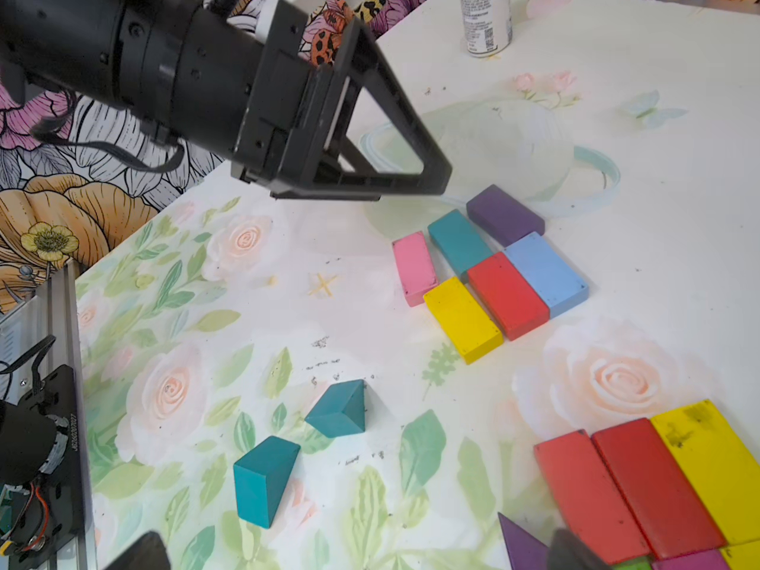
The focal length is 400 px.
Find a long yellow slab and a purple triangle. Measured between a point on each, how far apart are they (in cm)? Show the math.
Long yellow slab: pixel (469, 327), depth: about 28.2 cm
Purple triangle: pixel (525, 547), depth: about 19.6 cm
Offset across the image: about 9.9 cm
Depth offset = 28.2 - 19.6 = 8.6 cm
Straight-line distance = sqrt(offset across the image^2 + depth offset^2) = sqrt(9.9^2 + 8.6^2) = 13.1 cm
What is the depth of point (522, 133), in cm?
37.8
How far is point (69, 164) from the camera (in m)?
0.523
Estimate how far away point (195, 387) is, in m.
0.374
